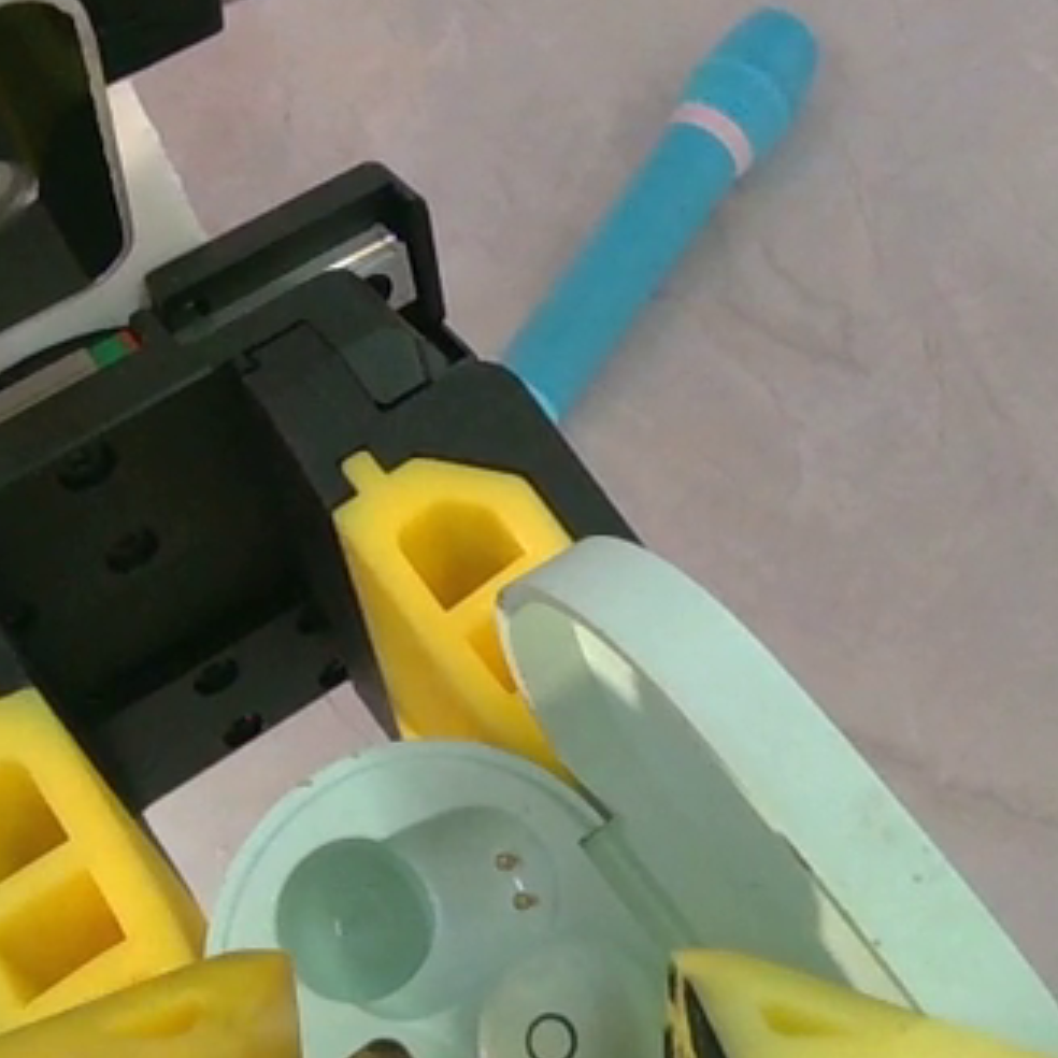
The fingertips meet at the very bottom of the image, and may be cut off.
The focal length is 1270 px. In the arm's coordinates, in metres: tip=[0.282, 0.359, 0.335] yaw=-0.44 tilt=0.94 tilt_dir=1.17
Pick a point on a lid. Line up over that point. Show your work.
Lid: pixel (753, 833)
Where the gripper would land: (490, 1037)
Offset right in the image ≈ 0.019 m
Offset up in the image ≈ 0.010 m
Image right, in the arm's axes = (cos(yaw), sin(yaw)) = (cos(-0.44), sin(-0.44)) = (0.905, -0.426)
Image up, in the arm's axes = (-sin(yaw), cos(yaw)) = (0.426, 0.905)
Move = offset right · image right + offset up · image up = 0.019 · (0.905, -0.426) + 0.010 · (0.426, 0.905) = (0.021, 0.001) m
Target = tip + move = (0.282, 0.359) + (0.021, 0.001) = (0.303, 0.360) m
Distance to move = √(0.021² + 0.001²) = 0.021 m
Lined up already (within 0.02 m)? 0.021 ≥ 0.02, so no
